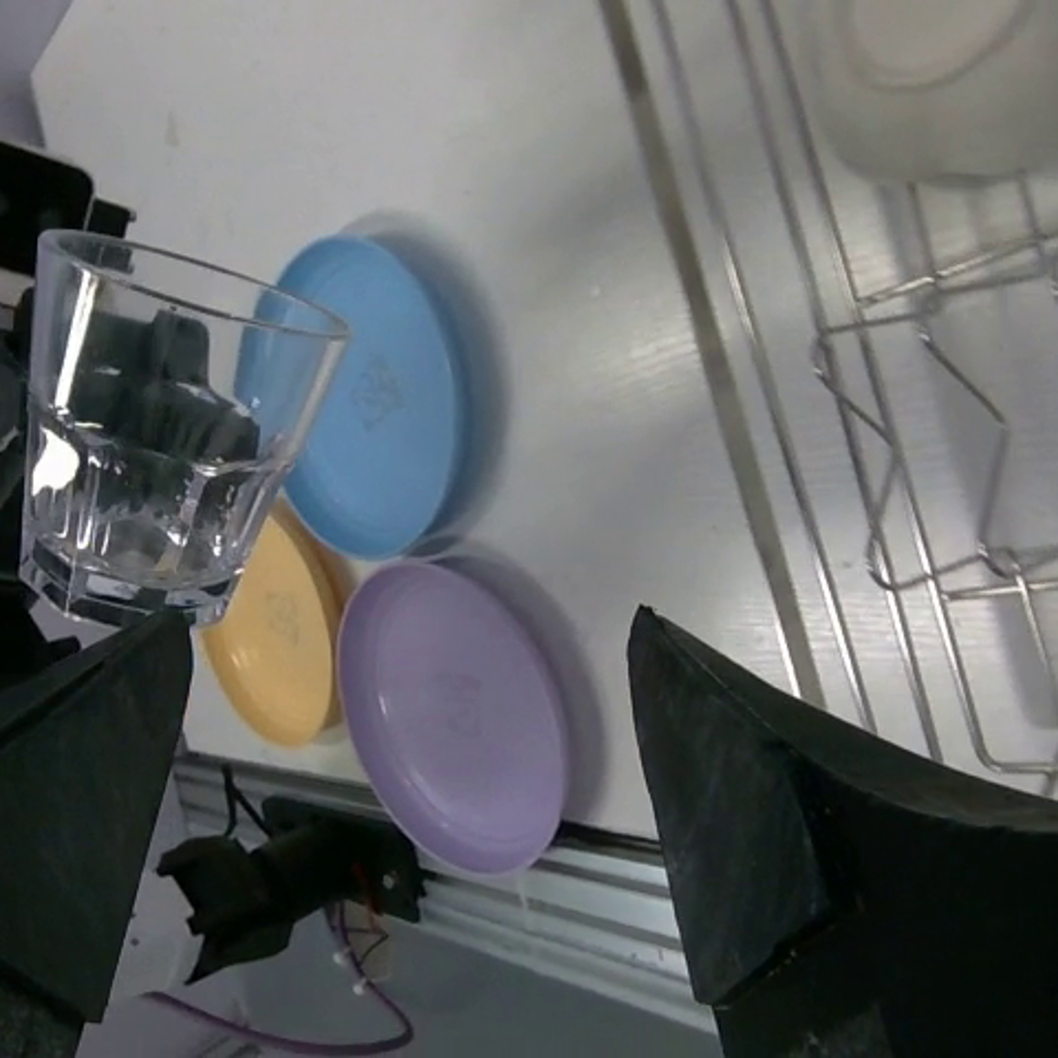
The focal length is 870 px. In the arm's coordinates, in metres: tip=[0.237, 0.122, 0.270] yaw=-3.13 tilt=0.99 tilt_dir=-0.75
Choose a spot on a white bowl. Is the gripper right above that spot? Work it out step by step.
White bowl: at (948, 78)
Where the gripper would land: (955, 453)
Offset right in the image ≈ 0.005 m
Offset up in the image ≈ 0.115 m
Image right, in the arm's axes = (cos(yaw), sin(yaw)) = (cos(-3.13), sin(-3.13)) = (-1.000, -0.012)
Image up, in the arm's axes = (-sin(yaw), cos(yaw)) = (0.012, -1.000)
Move = offset right × image right + offset up × image up = 0.005 × (-1.000, -0.012) + 0.115 × (0.012, -1.000) = (-0.004, -0.115) m
Goal = tip + move = (0.237, 0.122) + (-0.004, -0.115) = (0.233, 0.007) m
Distance to move = √((-0.004)² + (-0.115)²) = 0.115 m
Lined up (within 0.02 m)? 0.115 ≥ 0.02, so no
